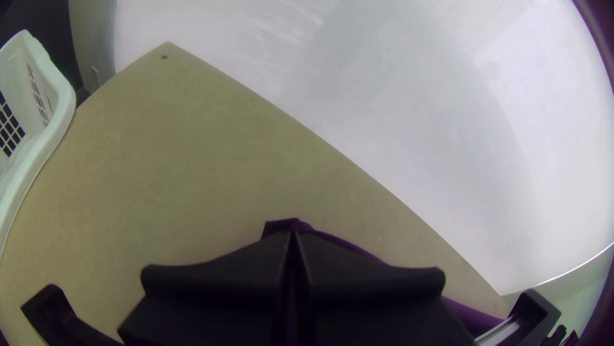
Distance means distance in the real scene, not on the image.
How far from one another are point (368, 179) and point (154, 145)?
225 mm

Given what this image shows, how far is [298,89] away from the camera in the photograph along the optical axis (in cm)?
33.7

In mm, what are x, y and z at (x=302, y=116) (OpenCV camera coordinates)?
(20, -104, 372)

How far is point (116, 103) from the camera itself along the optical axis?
5.90 inches

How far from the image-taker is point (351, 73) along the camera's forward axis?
0.927 ft

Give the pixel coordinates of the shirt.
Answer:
(281,224)

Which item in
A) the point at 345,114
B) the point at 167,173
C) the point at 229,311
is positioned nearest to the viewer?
the point at 229,311

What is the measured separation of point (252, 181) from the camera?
184mm

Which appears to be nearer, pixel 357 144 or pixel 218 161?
pixel 218 161

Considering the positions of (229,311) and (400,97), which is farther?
(400,97)

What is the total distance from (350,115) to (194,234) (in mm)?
288

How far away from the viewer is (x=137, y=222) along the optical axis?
129mm

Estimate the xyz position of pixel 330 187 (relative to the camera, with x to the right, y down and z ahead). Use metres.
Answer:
(0.039, 0.010, 0.217)

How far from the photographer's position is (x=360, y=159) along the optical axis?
390 millimetres

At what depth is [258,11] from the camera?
25.4 cm

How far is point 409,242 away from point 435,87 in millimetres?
211

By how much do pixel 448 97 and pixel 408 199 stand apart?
233 mm

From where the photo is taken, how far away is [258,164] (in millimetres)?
192
